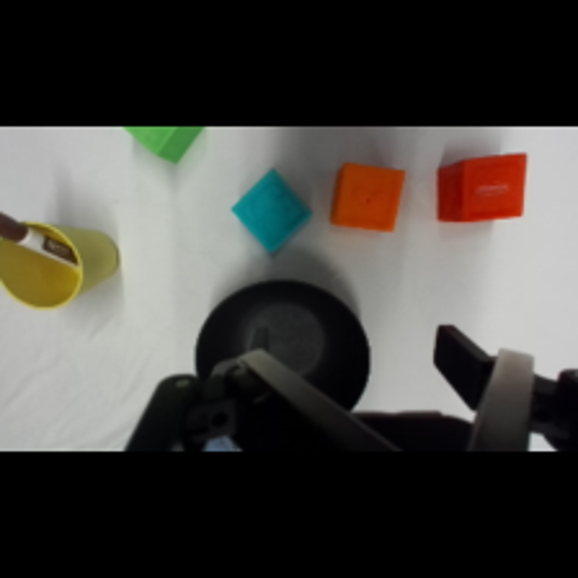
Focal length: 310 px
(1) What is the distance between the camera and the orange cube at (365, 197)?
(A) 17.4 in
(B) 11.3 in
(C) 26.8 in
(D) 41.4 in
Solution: (B) 11.3 in
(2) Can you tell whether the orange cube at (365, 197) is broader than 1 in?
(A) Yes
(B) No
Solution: (A) Yes
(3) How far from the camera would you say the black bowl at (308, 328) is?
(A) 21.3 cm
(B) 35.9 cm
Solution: (B) 35.9 cm
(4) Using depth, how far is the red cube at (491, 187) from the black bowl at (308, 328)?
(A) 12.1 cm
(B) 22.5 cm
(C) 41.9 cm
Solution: (B) 22.5 cm
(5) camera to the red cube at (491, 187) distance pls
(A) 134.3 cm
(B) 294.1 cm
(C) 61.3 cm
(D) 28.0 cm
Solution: (D) 28.0 cm
